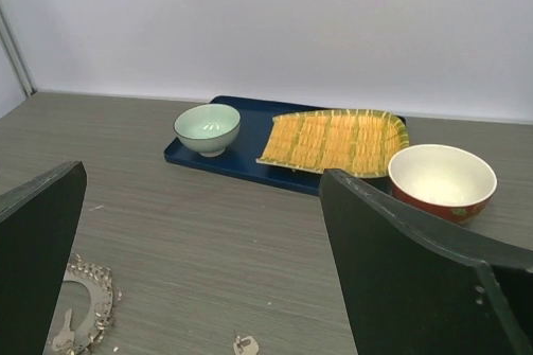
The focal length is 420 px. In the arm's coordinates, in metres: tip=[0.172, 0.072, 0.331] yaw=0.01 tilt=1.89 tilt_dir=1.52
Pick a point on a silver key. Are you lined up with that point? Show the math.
Silver key: pixel (246, 348)
Going straight down, the gripper lands: below the image
Error right in the image ≈ -0.014 m
Error up in the image ≈ 0.121 m
Image right, in the arm's axes = (cos(yaw), sin(yaw)) = (cos(0.01), sin(0.01)) = (1.000, 0.010)
Image up, in the arm's axes = (-sin(yaw), cos(yaw)) = (-0.010, 1.000)
Move = error right × image right + error up × image up = -0.014 × (1.000, 0.010) + 0.121 × (-0.010, 1.000) = (-0.015, 0.121) m
Goal = tip + move = (0.172, 0.072) + (-0.015, 0.121) = (0.157, 0.193) m
Distance to move = √((-0.015)² + 0.121²) = 0.122 m
Lined up (within 0.02 m)? 0.122 ≥ 0.02, so no
